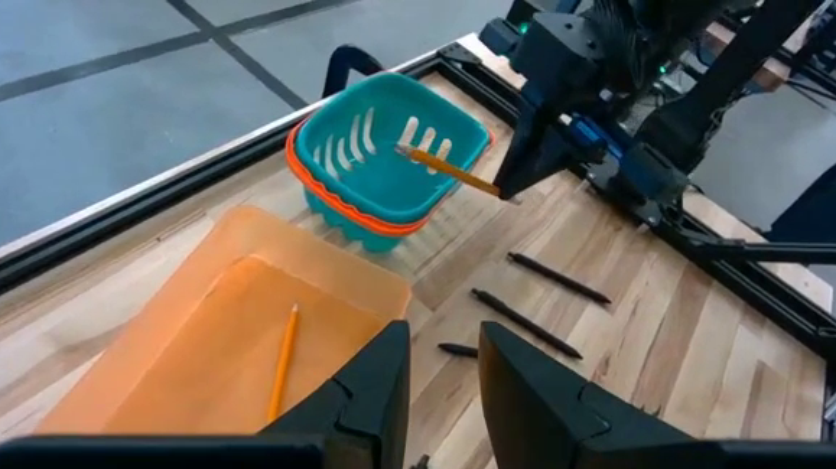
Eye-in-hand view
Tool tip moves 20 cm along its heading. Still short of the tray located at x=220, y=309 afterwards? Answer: yes
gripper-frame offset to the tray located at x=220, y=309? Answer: left by 18.8 cm; down by 13.5 cm; forward by 30.0 cm
